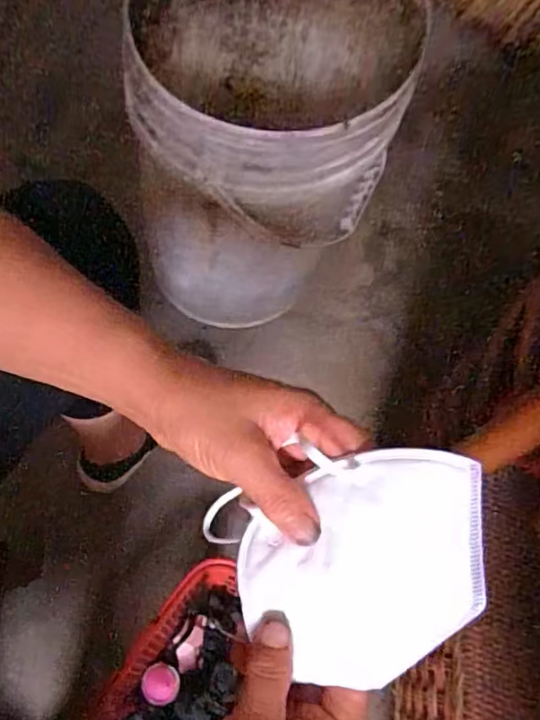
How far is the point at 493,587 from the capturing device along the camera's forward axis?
491 millimetres

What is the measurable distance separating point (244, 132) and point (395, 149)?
54.9cm

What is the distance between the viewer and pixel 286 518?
27.3 cm

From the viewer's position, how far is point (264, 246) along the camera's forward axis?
70.8cm

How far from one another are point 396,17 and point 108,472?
618mm

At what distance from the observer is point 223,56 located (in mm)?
823

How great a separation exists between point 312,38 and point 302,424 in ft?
2.136

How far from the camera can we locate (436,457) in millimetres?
267

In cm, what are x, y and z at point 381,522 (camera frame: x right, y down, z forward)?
(5.1, 8.0, 26.7)

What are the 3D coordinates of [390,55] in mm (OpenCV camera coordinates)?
(125, -333, 800)

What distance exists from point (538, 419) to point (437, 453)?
28.7cm

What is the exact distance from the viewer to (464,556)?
0.258 meters

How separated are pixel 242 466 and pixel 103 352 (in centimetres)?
9.5

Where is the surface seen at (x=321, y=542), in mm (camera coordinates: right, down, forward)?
(25, 93, 274)

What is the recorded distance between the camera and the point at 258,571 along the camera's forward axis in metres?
0.278

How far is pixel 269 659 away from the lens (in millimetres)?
251

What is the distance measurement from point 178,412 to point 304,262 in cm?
60.3

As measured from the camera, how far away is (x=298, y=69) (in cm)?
83.3
